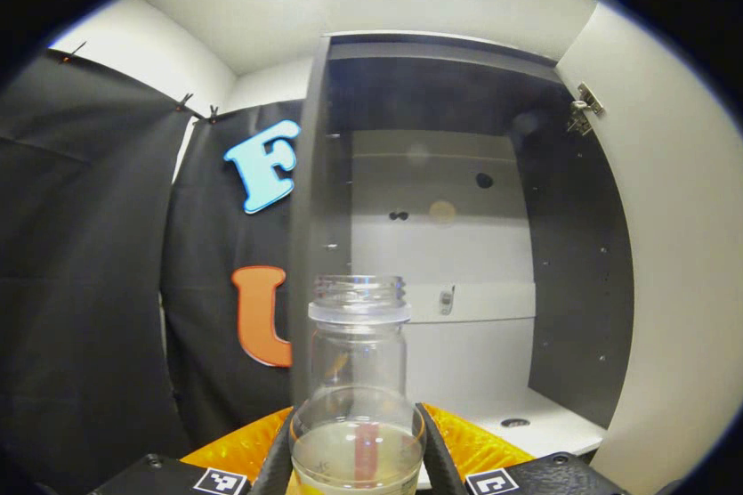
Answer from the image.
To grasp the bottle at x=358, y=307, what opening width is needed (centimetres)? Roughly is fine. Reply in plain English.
A grasp on the bottle at x=358, y=307 requires a jaw opening of about 3 centimeters.
